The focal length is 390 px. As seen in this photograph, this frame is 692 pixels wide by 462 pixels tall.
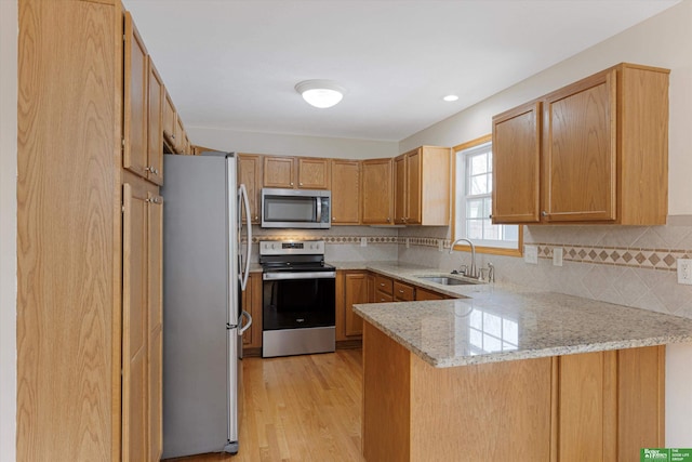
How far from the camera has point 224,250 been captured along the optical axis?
88.3 inches

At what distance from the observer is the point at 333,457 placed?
7.47ft

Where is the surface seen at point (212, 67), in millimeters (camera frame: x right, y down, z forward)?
(-925, -1131, 2723)

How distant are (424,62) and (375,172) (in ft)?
6.77

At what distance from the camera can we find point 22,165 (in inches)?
49.7

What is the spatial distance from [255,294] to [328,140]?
2072 millimetres

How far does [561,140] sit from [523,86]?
37.9 inches

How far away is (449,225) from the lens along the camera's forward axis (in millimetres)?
3934

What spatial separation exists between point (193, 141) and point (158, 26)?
2281 mm

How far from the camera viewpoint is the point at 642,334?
1.57m

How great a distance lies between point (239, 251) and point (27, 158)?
125 centimetres

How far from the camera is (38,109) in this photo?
4.20 feet

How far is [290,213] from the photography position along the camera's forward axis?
173 inches

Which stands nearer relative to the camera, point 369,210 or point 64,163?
point 64,163

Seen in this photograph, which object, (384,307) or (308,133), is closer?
(384,307)

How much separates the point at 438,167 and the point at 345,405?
2.33m

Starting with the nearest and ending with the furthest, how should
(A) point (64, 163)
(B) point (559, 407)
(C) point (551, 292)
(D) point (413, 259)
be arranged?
(A) point (64, 163) → (B) point (559, 407) → (C) point (551, 292) → (D) point (413, 259)

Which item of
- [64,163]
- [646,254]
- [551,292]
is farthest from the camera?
[551,292]

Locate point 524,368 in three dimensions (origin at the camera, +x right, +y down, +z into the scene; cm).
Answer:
(78, 59, 170)

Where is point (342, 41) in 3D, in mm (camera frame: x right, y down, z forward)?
(-23, -1130, 2348)

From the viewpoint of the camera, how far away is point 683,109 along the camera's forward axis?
186cm

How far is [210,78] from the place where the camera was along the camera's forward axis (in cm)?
292

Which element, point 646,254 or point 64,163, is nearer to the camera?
point 64,163
